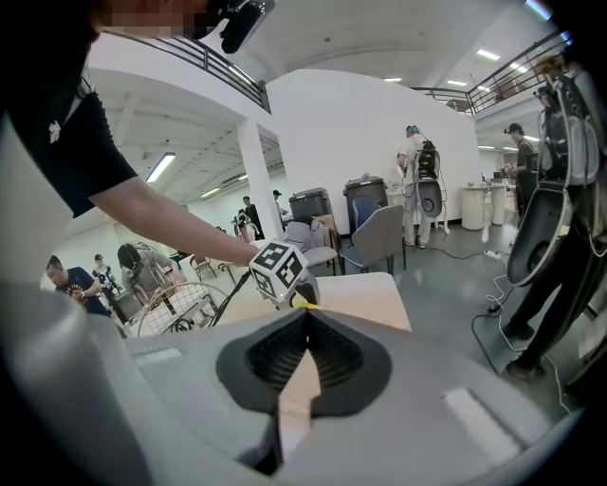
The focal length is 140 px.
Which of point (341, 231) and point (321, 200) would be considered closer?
point (321, 200)

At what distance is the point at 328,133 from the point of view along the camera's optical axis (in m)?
2.217

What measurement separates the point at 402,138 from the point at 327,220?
2.072m

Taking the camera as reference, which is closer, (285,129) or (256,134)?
(256,134)

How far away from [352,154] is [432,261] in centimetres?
208.4

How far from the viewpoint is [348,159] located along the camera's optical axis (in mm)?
2296

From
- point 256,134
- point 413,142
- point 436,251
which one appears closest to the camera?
point 413,142

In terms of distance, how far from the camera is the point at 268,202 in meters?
2.028

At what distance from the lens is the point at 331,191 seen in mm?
2566

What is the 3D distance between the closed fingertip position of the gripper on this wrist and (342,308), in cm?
35.1

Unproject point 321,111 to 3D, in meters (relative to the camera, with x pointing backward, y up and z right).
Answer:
(-2.102, 2.369, 0.322)

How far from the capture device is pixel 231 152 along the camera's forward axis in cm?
306.0

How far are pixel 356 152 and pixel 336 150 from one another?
353mm

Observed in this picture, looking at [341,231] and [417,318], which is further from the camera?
[341,231]

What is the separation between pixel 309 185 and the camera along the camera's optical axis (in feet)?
8.665

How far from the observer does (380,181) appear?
1.649m

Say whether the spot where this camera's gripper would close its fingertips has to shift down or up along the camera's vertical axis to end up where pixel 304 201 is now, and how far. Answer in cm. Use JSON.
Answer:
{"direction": "up", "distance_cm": 61.0}

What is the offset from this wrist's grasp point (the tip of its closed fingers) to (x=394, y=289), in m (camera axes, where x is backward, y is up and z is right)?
(-0.291, -0.100, 0.288)

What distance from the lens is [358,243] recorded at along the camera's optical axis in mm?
873

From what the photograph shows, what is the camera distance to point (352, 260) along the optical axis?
3.449 feet

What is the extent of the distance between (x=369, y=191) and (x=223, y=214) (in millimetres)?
5068

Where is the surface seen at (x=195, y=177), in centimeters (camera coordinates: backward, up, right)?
(-357.0, 195.5, -329.9)

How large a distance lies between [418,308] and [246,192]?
18.107 feet

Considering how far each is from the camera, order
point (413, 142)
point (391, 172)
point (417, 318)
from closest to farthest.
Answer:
point (417, 318) → point (413, 142) → point (391, 172)

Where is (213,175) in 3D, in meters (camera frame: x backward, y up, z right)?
(-4.032, 2.166, -2.961)

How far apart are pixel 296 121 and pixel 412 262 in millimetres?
3022

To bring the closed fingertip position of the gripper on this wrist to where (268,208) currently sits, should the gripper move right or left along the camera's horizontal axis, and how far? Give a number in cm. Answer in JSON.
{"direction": "left", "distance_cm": 50.4}
